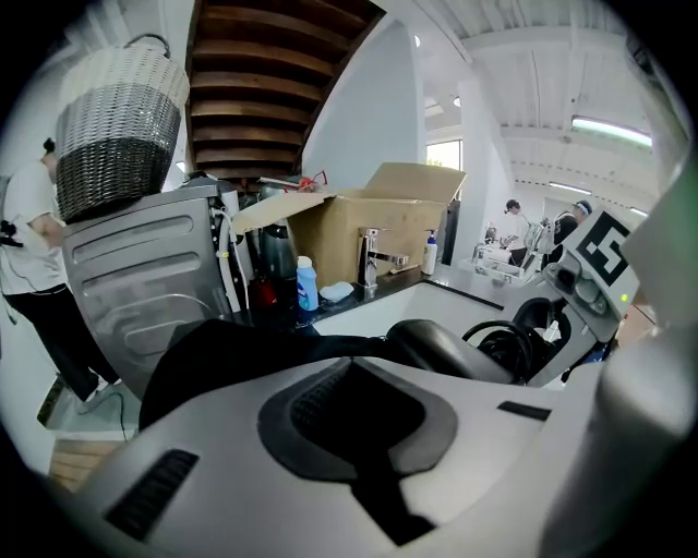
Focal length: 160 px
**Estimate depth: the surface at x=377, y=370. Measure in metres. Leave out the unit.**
0.085

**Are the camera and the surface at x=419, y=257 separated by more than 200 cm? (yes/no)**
No

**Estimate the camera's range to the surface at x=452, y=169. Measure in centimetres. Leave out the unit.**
69.1

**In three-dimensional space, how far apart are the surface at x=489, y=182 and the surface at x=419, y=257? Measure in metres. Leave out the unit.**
1.329

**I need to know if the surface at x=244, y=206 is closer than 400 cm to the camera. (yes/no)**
Yes

